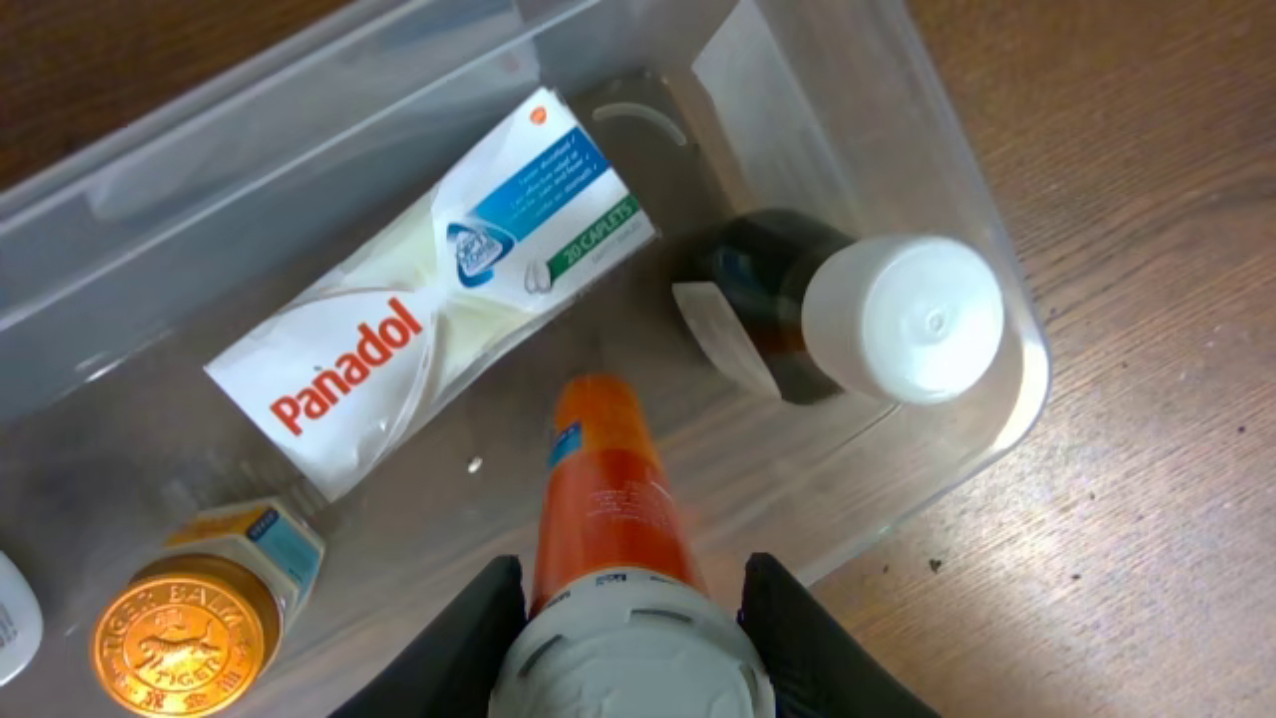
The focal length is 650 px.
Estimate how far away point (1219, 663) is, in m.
0.270
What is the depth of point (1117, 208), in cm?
23.9
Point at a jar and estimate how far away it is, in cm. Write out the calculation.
Position in the image: (196, 621)
Edge pixels: (152, 563), (269, 662)
Size in the image = √((269 - 152)² + (662 - 563)²) = 153 px
Actual size ≈ 3.7 cm
Distance = focal length × actual size / size in the image = 650 × 3.7 / 153 = 15.7 cm
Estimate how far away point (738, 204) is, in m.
0.218
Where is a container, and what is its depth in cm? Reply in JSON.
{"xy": [760, 102], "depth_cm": 16.6}
